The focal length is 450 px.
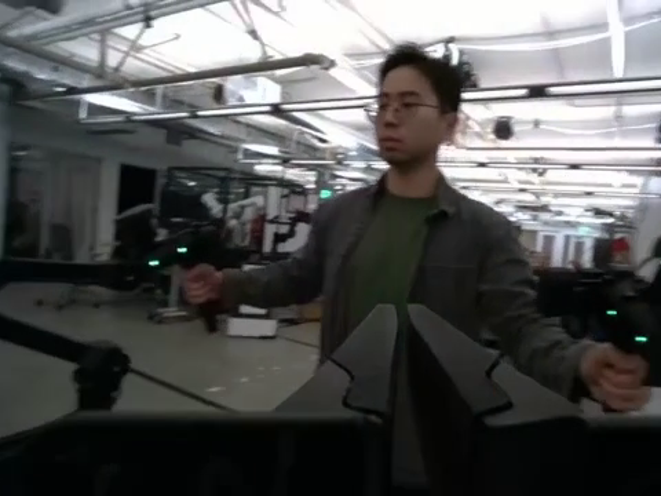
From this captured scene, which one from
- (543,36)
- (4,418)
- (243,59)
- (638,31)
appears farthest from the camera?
(243,59)

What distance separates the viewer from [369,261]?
0.854m

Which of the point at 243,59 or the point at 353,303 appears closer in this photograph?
the point at 353,303

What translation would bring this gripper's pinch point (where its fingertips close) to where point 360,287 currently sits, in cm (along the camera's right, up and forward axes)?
(3.9, -5.5, 74.5)

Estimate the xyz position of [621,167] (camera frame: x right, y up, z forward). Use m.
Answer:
(3.373, 0.934, 4.877)

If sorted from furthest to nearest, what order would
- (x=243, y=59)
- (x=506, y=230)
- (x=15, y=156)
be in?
1. (x=15, y=156)
2. (x=243, y=59)
3. (x=506, y=230)

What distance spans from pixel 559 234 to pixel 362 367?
5660 mm

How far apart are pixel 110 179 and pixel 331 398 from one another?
6274mm

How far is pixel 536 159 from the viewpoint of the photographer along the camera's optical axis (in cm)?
506.8

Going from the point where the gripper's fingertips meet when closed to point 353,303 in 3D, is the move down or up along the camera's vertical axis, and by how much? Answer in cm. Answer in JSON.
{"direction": "down", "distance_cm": 8.7}

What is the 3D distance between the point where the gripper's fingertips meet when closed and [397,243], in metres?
0.742

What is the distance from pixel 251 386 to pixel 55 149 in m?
3.964

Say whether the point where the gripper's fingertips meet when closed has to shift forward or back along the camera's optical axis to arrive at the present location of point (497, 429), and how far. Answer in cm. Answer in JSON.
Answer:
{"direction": "back", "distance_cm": 5.5}

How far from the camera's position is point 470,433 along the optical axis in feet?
0.205

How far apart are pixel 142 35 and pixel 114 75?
84.5 centimetres

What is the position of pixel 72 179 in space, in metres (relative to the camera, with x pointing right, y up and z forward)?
(-3.079, 0.816, 5.590)

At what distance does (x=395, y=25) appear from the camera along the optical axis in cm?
383.5

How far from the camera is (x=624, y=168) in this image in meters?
4.869

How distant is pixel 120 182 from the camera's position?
568.9 cm

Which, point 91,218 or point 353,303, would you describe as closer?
point 353,303

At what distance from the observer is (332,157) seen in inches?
225.58

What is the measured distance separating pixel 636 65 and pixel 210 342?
467.3 centimetres

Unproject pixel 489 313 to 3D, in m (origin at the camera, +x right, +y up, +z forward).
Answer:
(0.282, -0.116, 0.766)

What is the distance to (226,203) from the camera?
17.804 ft

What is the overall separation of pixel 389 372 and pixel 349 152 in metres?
5.787

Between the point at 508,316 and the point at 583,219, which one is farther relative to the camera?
the point at 583,219

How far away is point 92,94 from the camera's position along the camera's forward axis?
541.4 centimetres
